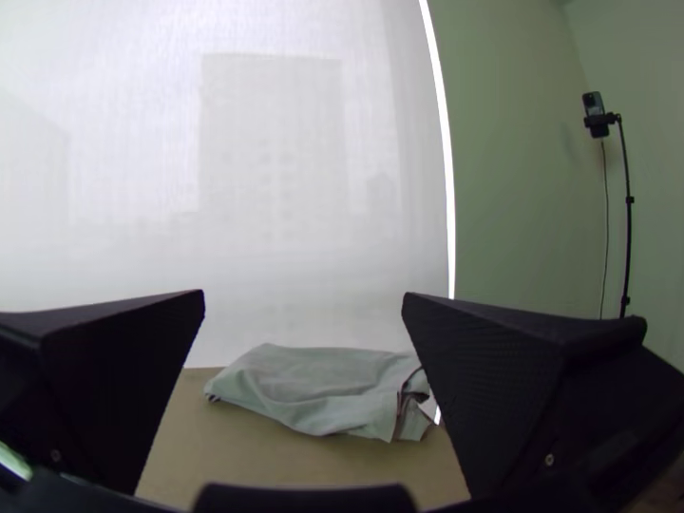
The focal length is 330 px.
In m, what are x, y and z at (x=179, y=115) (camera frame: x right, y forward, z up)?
(-0.297, 0.506, 0.256)

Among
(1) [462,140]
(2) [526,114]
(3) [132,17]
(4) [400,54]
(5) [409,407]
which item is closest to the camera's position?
(5) [409,407]

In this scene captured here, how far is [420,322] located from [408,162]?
637mm

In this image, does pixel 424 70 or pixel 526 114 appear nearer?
pixel 424 70

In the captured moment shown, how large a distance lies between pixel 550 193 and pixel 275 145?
91.2cm

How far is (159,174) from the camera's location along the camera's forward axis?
0.505 m

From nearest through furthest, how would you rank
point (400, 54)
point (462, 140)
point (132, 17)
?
1. point (132, 17)
2. point (400, 54)
3. point (462, 140)

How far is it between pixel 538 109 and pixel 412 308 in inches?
44.81

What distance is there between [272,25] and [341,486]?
30.63 inches

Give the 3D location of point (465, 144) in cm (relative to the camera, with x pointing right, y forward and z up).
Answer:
(31.9, 75.5, 27.3)

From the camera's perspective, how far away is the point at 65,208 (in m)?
0.442

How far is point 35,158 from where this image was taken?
402 millimetres

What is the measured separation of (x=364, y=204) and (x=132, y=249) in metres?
0.457

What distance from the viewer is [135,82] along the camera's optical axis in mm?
464

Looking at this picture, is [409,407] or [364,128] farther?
[364,128]

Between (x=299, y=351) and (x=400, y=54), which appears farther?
(x=400, y=54)

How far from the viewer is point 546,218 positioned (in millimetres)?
930

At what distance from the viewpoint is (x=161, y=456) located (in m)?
0.281

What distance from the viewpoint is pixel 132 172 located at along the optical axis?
48.6cm

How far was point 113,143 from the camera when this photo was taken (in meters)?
0.466

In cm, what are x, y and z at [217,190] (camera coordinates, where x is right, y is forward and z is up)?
(-22.3, 54.7, 11.6)

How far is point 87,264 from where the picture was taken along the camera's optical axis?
46.9cm

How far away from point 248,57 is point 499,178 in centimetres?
70.7
